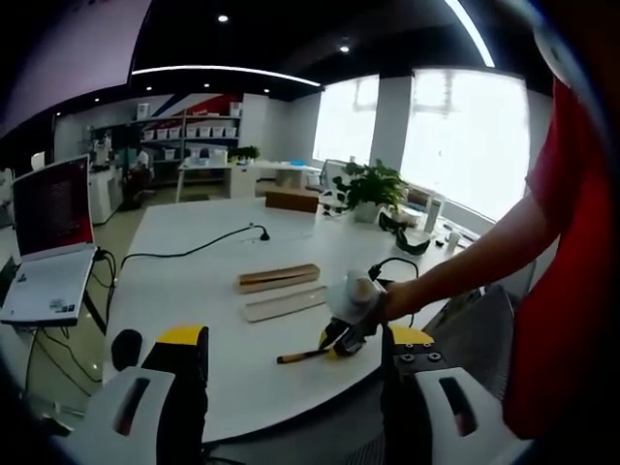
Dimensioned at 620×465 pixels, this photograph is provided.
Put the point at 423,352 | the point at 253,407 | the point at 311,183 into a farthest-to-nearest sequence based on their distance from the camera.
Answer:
1. the point at 311,183
2. the point at 253,407
3. the point at 423,352

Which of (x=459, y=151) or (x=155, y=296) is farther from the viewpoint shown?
(x=459, y=151)

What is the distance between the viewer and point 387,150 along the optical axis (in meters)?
2.719

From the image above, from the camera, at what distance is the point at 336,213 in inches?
42.79

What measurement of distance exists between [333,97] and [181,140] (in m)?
4.099

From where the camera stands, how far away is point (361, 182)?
3.533 feet

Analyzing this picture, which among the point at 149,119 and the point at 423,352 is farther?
the point at 149,119

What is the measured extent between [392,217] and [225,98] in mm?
5880

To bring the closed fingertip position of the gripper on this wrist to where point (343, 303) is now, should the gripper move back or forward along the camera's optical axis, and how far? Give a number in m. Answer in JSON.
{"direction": "forward", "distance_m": 0.132}

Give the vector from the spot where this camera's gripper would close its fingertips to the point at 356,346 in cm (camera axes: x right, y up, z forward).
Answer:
(9.0, -13.4, 17.0)

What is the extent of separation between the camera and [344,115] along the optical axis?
355.5 centimetres

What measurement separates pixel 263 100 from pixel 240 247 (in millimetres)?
5922

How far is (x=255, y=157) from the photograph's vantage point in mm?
3447

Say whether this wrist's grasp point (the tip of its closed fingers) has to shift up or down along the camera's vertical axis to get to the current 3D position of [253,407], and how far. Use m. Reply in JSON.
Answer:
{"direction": "down", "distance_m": 0.223}

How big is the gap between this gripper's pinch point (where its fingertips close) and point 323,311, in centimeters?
37.3

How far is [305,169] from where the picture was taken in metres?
3.677

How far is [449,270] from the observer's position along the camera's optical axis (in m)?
0.243

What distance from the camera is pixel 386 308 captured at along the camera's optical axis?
0.898ft

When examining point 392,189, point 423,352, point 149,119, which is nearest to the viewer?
point 423,352

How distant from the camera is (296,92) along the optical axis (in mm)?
4900

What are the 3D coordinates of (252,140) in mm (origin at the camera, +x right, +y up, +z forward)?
(-1450, 2685, 5319)

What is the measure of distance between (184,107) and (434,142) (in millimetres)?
6076

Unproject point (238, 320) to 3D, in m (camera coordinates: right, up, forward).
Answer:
(-0.140, -0.186, 0.404)

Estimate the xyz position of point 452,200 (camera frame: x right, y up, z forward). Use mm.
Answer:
(1833, 422, 1983)

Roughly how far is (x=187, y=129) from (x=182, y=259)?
18.463ft

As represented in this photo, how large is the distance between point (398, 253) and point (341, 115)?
378.3cm
